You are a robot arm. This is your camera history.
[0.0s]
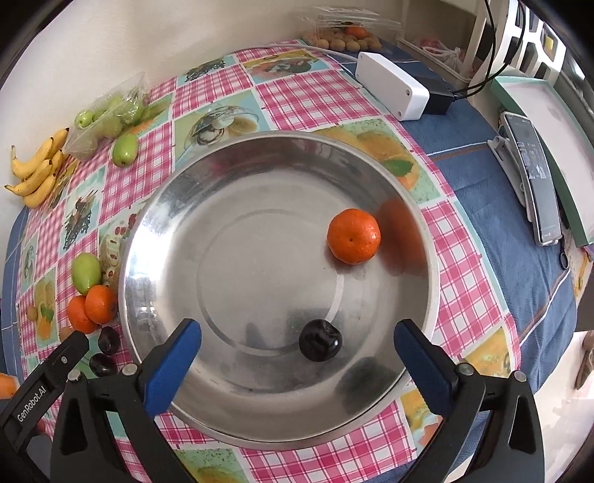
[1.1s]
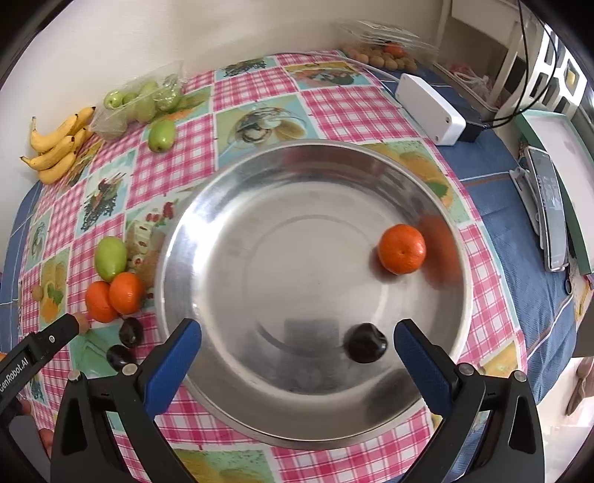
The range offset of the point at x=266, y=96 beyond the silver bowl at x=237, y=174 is 0.080 m.
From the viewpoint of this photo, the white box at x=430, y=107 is 0.200 m away.
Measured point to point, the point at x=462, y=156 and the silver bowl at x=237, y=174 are 0.269 m apart.
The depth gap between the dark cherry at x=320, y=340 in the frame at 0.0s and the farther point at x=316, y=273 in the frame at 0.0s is 0.035 m.
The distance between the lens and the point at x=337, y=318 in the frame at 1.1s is 0.162 m.
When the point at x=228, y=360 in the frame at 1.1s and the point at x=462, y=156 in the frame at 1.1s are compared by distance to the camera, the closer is the point at x=228, y=360 in the frame at 1.1s.
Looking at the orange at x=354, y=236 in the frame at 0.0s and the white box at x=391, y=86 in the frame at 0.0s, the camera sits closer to the orange.
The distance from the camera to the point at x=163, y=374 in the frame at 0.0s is 0.066 m.
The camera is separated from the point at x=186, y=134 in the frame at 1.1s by 0.246 m.
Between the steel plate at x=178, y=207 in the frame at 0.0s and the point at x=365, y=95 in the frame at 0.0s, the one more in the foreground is the steel plate at x=178, y=207 in the frame at 0.0s.
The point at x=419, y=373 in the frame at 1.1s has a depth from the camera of 0.075 m.
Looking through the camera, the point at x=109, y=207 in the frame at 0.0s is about 0.210 m away.
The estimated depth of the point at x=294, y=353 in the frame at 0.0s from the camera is 0.149 m.
